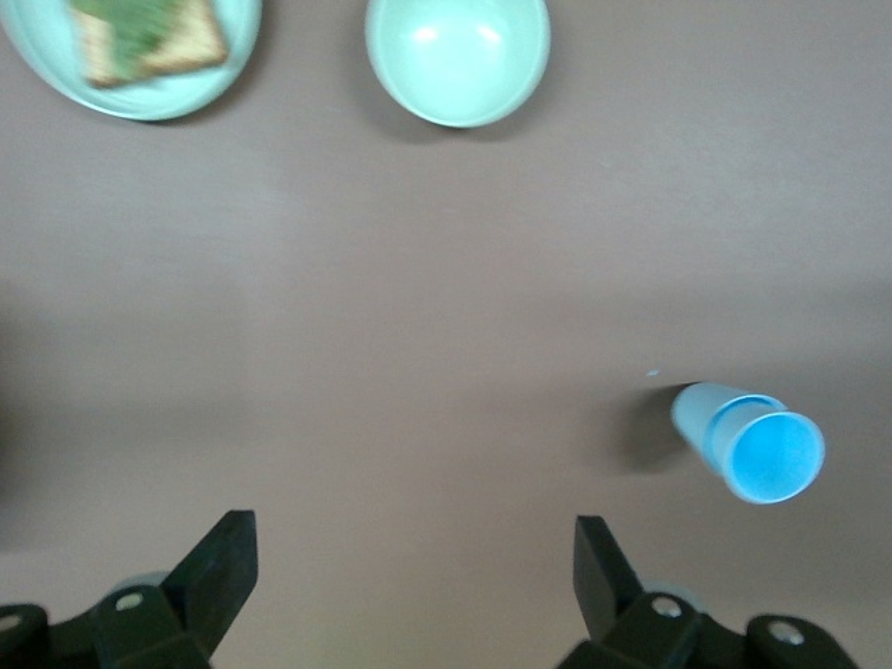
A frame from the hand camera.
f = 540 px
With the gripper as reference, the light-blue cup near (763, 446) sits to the right.
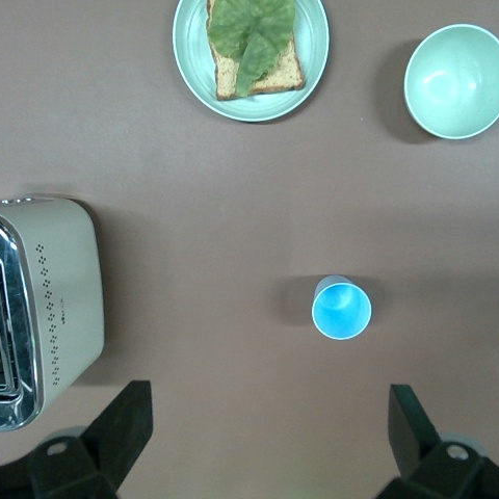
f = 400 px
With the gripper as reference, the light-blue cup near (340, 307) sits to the right.
